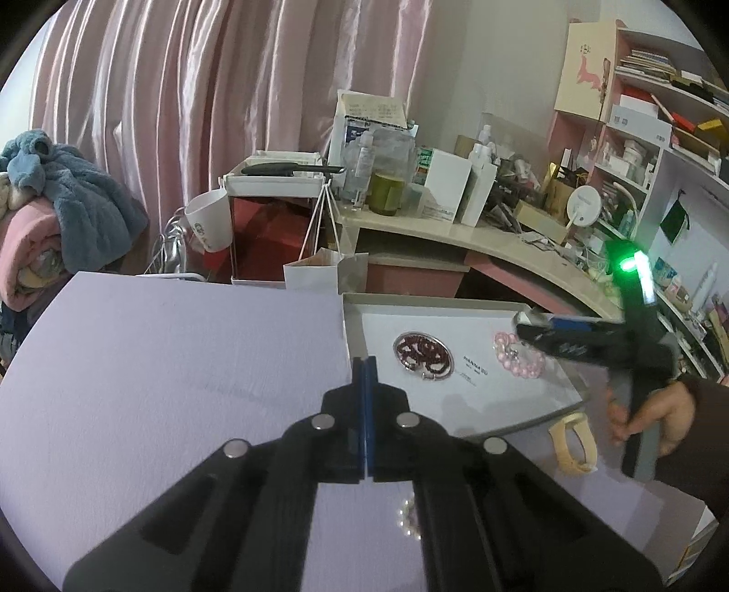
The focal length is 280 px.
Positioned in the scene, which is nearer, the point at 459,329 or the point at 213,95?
the point at 459,329

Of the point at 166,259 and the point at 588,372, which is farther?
the point at 166,259

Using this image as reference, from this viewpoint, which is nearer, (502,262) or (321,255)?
(321,255)

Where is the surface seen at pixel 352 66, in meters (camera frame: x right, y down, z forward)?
(-0.035, -0.748, 0.676)

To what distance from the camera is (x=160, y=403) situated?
19.1 cm

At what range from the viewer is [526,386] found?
29.1cm

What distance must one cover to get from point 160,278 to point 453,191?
27.37 inches

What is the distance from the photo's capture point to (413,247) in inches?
29.77

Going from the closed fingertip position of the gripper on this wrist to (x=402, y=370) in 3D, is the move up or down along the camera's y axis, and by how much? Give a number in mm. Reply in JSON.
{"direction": "down", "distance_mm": 42}

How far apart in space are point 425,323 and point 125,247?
38.37 inches

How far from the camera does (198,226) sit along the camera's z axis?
0.454m

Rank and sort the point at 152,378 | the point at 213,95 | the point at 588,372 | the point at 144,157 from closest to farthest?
1. the point at 152,378
2. the point at 588,372
3. the point at 213,95
4. the point at 144,157

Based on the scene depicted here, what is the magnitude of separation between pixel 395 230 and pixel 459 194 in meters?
0.229

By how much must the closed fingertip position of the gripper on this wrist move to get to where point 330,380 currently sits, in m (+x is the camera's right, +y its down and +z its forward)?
(-0.032, 0.045, 0.130)

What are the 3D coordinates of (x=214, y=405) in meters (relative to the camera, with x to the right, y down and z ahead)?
(-0.131, 0.095, 0.209)

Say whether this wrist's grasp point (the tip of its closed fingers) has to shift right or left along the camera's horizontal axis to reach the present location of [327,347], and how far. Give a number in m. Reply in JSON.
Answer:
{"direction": "left", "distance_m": 0.038}

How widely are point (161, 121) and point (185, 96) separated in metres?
0.119

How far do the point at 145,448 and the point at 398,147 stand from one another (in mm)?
736

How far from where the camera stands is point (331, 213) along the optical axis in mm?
555

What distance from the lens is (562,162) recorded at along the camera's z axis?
0.941 m

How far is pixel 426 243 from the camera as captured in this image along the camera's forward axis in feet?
2.579

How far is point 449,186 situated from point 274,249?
1.552 ft

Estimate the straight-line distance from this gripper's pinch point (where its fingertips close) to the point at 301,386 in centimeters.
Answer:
13.9

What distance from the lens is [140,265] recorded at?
2.783ft

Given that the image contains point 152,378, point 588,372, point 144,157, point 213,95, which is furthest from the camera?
point 144,157

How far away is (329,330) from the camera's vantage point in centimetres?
31.4

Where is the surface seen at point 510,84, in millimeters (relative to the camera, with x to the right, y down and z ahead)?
(582, -847, 753)
